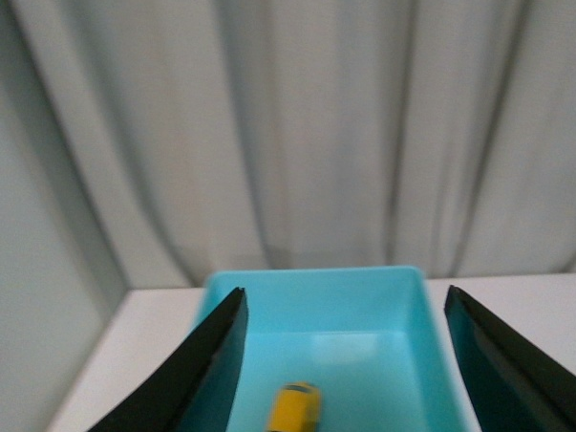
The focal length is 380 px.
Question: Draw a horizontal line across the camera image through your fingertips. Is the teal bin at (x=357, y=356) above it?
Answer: no

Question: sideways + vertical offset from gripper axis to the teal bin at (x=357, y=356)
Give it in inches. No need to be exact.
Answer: 2 inches to the right, 12 inches down

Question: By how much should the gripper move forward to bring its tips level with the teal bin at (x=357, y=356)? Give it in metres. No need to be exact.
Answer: 0.23 metres

